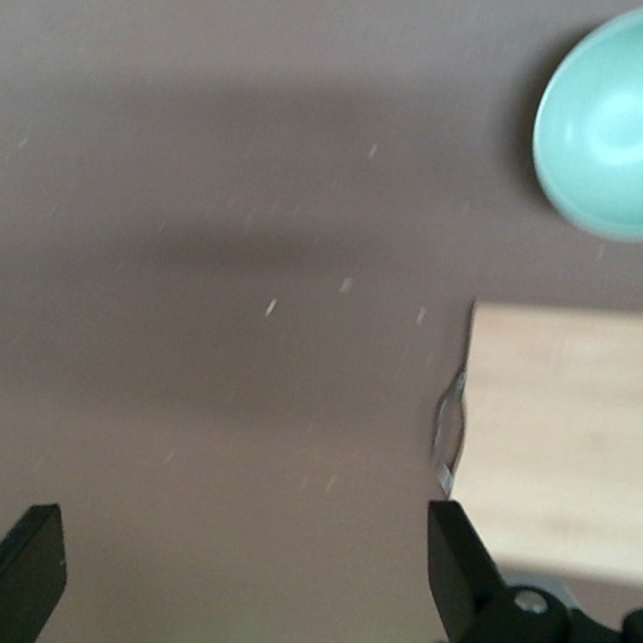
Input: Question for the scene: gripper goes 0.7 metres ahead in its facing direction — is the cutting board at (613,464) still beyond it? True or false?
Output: False
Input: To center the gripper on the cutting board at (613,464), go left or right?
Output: right
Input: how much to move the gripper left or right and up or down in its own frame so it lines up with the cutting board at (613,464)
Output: 0.275 metres right, 0.120 metres down
